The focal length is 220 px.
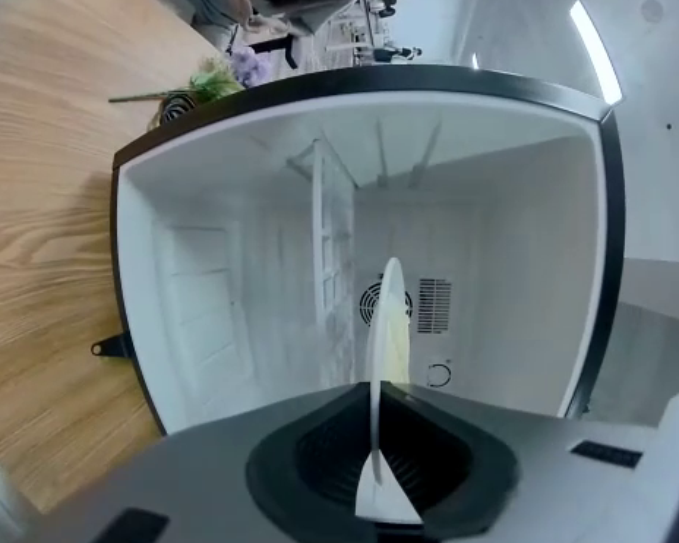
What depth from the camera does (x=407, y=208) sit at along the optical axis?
30.4 cm

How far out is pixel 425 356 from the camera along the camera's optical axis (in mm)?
320

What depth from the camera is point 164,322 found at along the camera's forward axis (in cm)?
23.4

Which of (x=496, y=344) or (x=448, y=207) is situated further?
(x=448, y=207)

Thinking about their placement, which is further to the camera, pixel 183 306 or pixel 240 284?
pixel 240 284

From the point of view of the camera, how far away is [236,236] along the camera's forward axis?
34.6 cm

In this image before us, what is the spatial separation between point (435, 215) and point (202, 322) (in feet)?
1.20

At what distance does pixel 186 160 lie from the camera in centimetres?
16.6

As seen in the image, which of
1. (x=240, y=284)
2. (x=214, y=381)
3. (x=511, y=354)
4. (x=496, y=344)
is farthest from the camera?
(x=240, y=284)

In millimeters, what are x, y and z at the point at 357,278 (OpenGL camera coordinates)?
(27, -11, -330)

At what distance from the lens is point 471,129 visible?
119 mm

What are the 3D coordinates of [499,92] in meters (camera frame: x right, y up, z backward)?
(0.089, 0.107, -0.088)

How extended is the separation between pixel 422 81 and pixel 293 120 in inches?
3.25

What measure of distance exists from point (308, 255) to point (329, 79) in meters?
0.25

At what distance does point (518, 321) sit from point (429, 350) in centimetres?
16.6

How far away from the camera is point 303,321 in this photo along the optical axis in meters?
0.36

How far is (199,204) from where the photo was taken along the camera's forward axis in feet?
0.88
